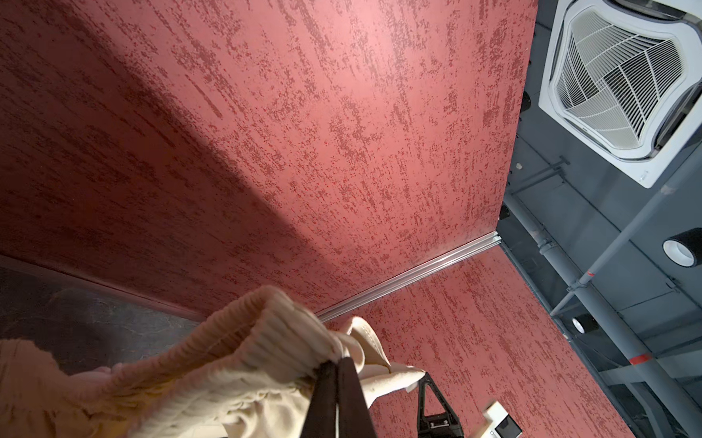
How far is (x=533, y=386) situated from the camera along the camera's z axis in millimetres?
756

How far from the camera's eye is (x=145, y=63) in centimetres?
30.5

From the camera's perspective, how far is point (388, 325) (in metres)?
0.966

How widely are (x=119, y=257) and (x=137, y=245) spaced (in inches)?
2.22

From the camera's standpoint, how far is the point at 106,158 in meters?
0.372

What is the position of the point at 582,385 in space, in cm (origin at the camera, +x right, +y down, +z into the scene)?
(60.0, 40.4, 72.4)

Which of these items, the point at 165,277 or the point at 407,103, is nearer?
the point at 407,103

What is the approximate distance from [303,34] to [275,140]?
0.150m

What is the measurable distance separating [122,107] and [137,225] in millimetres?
231

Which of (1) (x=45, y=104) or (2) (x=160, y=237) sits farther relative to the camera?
(2) (x=160, y=237)

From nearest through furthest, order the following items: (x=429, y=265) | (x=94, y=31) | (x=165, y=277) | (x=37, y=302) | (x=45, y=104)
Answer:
1. (x=94, y=31)
2. (x=45, y=104)
3. (x=37, y=302)
4. (x=165, y=277)
5. (x=429, y=265)

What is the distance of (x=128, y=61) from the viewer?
0.984 ft

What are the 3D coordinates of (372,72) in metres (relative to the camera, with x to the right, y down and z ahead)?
(0.030, -0.200, 0.393)

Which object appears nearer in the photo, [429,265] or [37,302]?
[37,302]

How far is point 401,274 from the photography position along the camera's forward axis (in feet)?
3.262

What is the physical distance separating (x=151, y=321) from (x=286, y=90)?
2.042 ft

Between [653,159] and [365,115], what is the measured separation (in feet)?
6.484

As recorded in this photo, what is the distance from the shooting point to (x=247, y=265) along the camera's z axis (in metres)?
0.666

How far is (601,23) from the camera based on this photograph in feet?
4.871

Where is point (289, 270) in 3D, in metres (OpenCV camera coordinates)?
(-0.176, 0.136, 0.741)

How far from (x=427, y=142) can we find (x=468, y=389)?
0.697 meters

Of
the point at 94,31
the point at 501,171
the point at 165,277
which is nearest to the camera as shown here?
the point at 94,31

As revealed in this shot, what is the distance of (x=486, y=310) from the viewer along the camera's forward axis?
2.894 feet
